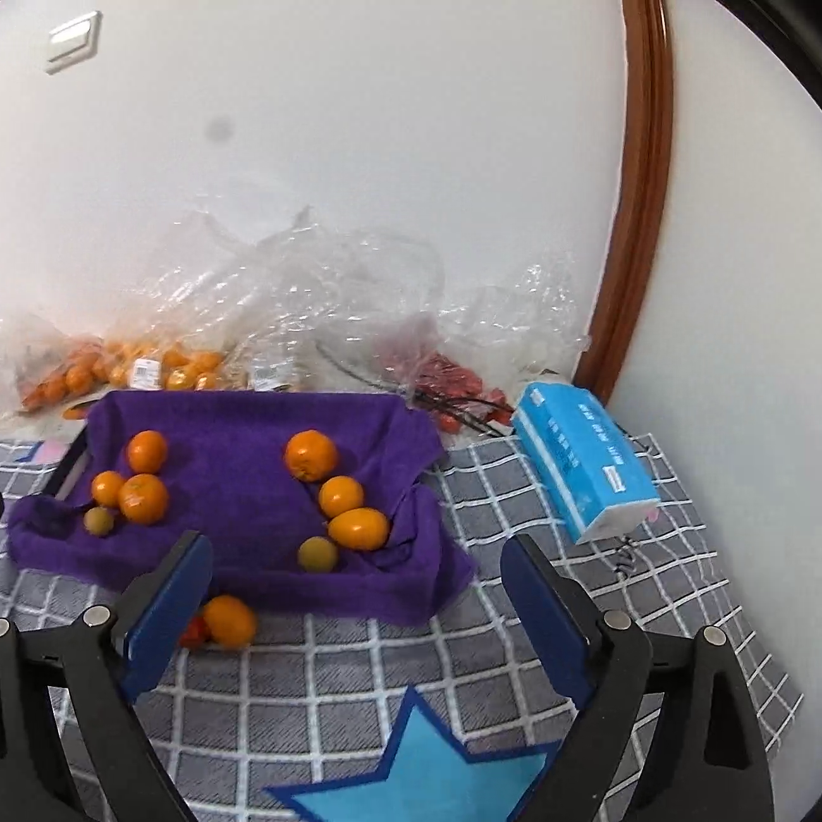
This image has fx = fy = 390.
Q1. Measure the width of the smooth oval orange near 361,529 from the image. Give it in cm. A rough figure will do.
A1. 3

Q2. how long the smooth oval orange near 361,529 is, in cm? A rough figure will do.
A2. 4

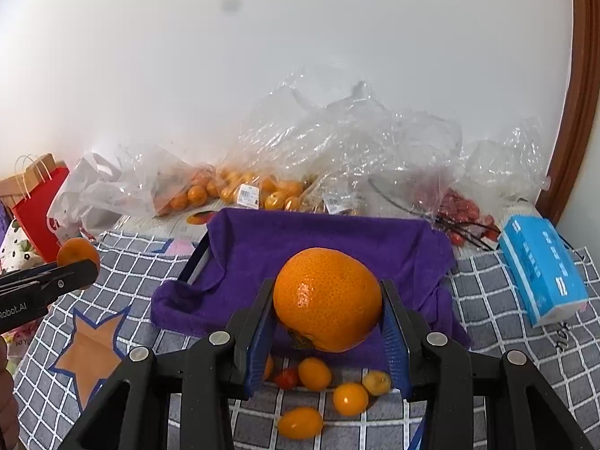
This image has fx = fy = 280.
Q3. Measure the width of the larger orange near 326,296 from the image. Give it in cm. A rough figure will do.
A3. 4

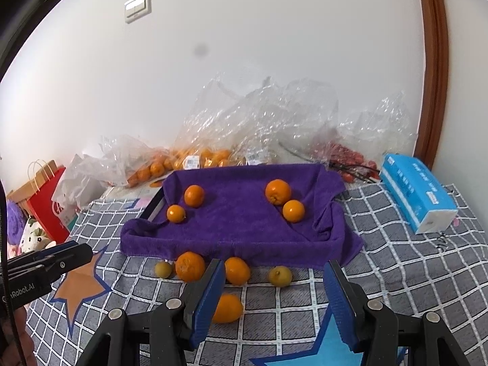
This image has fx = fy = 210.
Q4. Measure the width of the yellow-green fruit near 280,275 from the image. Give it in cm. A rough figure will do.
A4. 3

